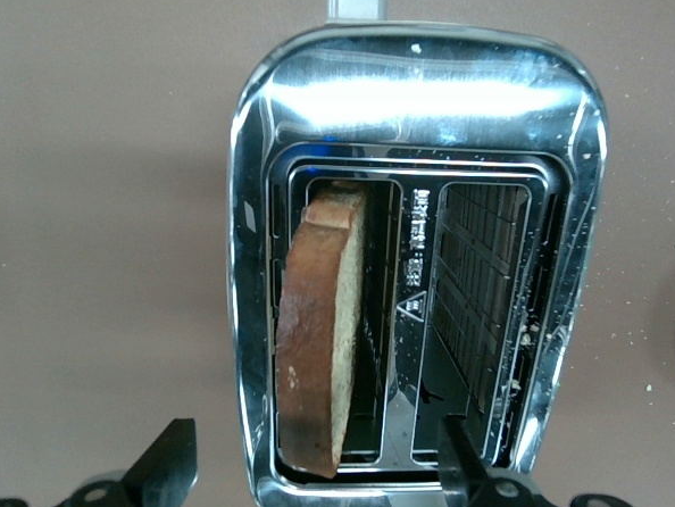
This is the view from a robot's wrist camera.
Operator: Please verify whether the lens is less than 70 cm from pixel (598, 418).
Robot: yes
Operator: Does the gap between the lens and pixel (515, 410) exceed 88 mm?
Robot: yes
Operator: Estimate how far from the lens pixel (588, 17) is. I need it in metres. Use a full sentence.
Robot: From the lens, pixel (588, 17) is about 0.320 m away.
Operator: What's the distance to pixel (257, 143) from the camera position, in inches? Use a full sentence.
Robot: Pixel (257, 143) lies at roughly 6.4 in from the camera.
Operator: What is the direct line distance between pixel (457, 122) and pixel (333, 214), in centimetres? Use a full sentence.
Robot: Going straight from pixel (457, 122) to pixel (333, 214) covers 5.6 cm.
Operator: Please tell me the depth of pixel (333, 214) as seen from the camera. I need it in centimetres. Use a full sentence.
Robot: From where the picture was taken, pixel (333, 214) is about 16.4 cm away.
